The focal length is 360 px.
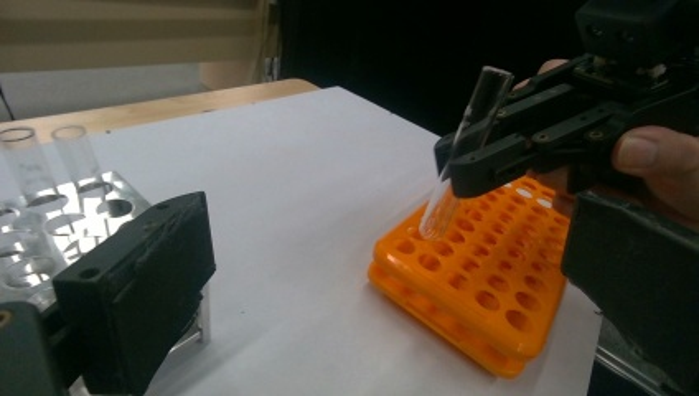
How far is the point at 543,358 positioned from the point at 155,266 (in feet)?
0.963

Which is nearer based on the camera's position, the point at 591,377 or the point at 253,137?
the point at 591,377

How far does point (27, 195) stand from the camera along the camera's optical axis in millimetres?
189

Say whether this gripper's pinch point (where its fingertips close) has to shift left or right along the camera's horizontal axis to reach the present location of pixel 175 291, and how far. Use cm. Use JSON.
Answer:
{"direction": "left", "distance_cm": 4.6}

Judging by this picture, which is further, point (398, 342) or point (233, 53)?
point (233, 53)

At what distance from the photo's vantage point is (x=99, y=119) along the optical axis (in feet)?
1.488

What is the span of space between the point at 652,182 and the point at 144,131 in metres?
0.462

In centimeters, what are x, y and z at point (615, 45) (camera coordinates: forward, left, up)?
(17.9, -13.4, 7.7)

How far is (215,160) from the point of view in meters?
0.396

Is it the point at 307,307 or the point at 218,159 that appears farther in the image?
the point at 218,159

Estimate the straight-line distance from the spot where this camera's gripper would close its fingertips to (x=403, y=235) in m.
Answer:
0.172

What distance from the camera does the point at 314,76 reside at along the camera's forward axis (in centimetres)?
152.4

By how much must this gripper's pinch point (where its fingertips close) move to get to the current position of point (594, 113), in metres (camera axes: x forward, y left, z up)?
(0.068, -0.114, 0.045)

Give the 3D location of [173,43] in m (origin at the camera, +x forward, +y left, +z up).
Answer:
(1.562, 0.769, 0.679)

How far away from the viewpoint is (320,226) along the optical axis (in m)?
0.342

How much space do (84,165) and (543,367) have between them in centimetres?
33.2

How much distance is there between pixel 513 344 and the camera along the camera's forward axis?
21.8 centimetres

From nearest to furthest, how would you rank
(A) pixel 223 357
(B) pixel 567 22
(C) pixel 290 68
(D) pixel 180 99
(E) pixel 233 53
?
(A) pixel 223 357 → (D) pixel 180 99 → (B) pixel 567 22 → (C) pixel 290 68 → (E) pixel 233 53

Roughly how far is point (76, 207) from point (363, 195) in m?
0.263

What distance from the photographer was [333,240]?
0.330 meters

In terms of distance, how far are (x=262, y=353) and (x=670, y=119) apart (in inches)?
10.16

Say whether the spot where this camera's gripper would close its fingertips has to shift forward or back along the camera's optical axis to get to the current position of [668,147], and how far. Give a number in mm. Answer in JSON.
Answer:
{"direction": "forward", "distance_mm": 52}

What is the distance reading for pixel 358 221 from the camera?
0.360 metres

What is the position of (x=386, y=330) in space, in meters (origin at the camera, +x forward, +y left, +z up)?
(0.262, -0.028, -0.097)

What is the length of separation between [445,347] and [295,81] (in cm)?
59.2

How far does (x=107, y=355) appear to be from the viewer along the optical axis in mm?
59

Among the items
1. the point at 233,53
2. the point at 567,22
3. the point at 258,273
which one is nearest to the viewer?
the point at 258,273
